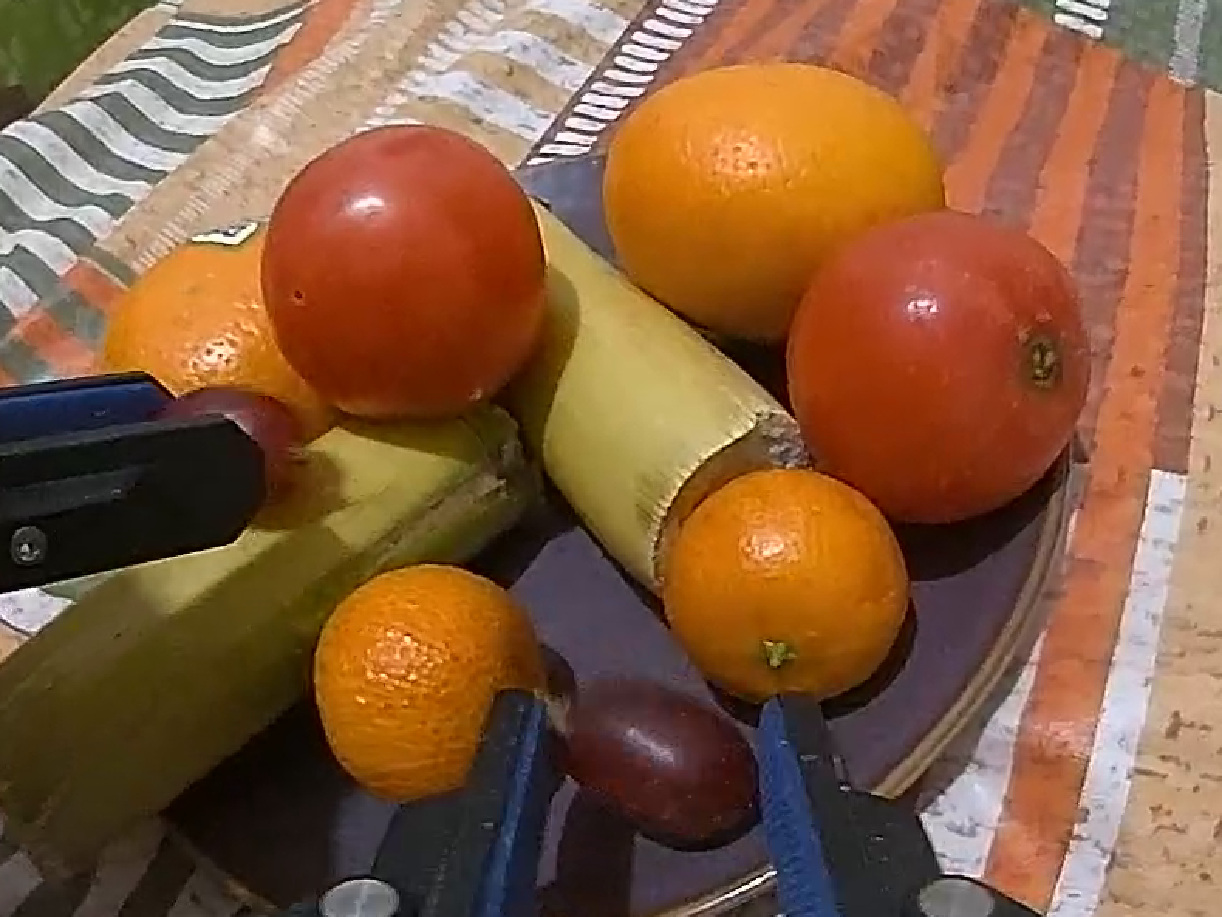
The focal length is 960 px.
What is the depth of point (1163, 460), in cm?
15.1
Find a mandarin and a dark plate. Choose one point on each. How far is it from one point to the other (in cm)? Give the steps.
Mandarin: at (427, 676), depth ~ 12.8 cm
Dark plate: at (1000, 583), depth ~ 13.2 cm
Difference in the image plane ~ 8.2 cm
Depth difference = 13.2 - 12.8 = 0.4 cm
Distance = sqrt(difference in the image plane**2 + depth difference**2) = sqrt(8.2**2 + 0.4**2) = 8.2 cm
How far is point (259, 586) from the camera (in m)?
0.140
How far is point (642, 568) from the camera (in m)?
0.145
